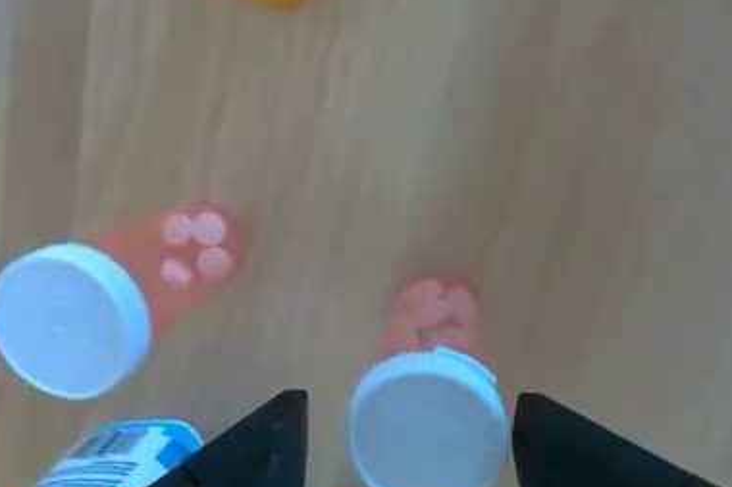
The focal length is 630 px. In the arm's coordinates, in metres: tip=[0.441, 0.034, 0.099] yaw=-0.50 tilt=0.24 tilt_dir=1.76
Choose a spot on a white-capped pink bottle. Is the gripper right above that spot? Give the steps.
White-capped pink bottle: at (426, 426)
Going straight down, the gripper lands at: (407, 415)
Error right in the picture ≈ 0.004 m
Error up in the picture ≈ 0.001 m
Picture right, in the arm's axes = (cos(yaw), sin(yaw)) = (cos(-0.50), sin(-0.50)) = (0.878, -0.479)
Picture up, in the arm's axes = (-sin(yaw), cos(yaw)) = (0.479, 0.878)
Move = error right × picture right + error up × picture up = 0.004 × (0.878, -0.479) + 0.001 × (0.479, 0.878) = (0.004, -0.001) m
Goal = tip + move = (0.441, 0.034) + (0.004, -0.001) = (0.445, 0.033) m
Length of the move = √(0.004² + (-0.001)²) = 0.004 m
Lined up (within 0.02 m)? 0.004 < 0.02, so yes
